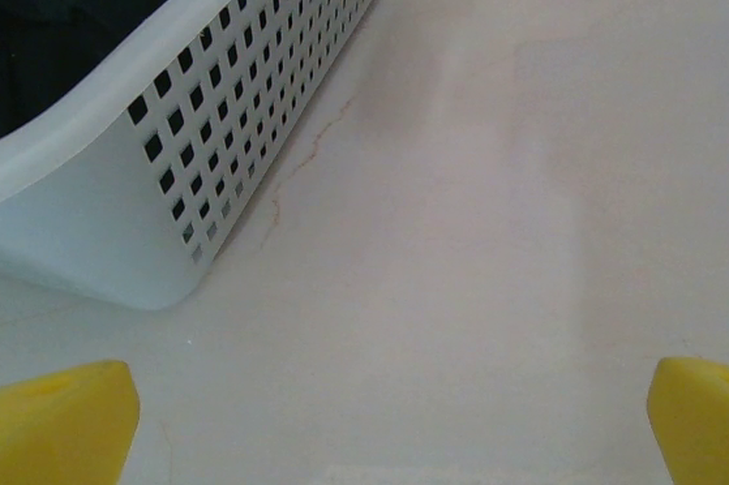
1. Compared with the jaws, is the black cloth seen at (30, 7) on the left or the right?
left
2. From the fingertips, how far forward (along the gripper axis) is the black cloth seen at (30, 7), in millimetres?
about 240mm
